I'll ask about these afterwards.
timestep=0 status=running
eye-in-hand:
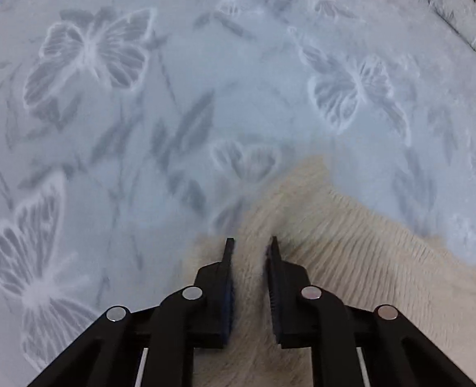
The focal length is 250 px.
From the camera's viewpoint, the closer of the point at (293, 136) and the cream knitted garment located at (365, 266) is the cream knitted garment located at (365, 266).
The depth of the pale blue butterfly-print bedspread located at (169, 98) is 0.160 meters.
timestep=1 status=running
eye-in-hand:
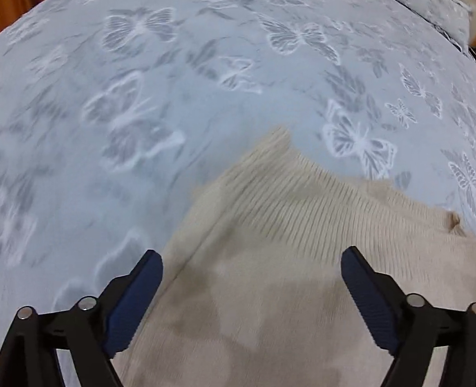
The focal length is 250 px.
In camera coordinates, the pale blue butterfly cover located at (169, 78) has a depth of 0.256 meters.
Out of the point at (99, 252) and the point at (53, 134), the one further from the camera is the point at (53, 134).
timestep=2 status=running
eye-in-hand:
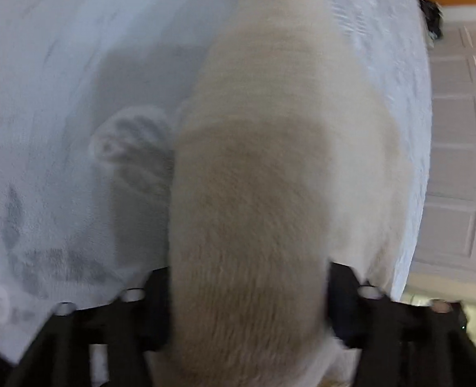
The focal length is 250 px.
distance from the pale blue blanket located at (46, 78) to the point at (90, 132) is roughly 0.033 meters
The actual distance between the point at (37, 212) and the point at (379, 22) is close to 0.531 meters.
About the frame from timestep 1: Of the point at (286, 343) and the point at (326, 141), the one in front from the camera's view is the point at (286, 343).
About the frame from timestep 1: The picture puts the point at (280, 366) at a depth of 0.143 meters.
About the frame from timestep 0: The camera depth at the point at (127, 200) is 0.133 meters.
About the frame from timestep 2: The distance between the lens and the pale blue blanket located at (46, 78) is 0.072 meters.
